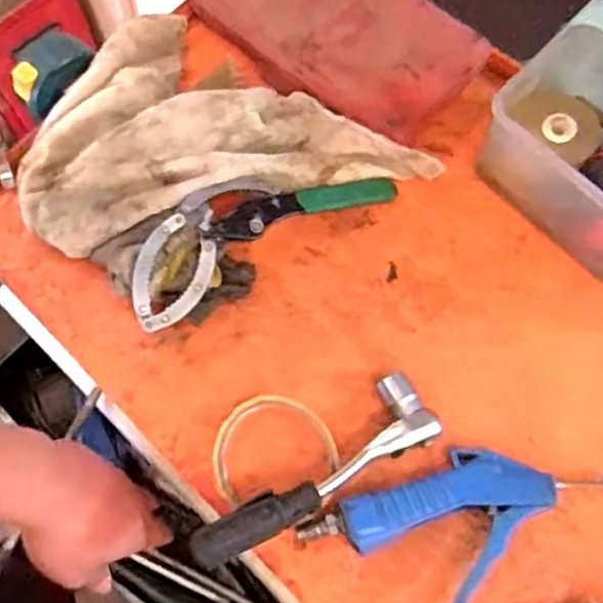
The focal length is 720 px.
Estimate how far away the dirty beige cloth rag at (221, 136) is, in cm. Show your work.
Opposite edges: (45, 243), (427, 154)
Actual size ~ 32.2 cm
Size in the image = sqrt((427 - 45)**2 + (243 - 154)**2) = 392 px
Depth = focal length * actual size / size in the image = 720 * 32.2 / 392 = 59.1 cm
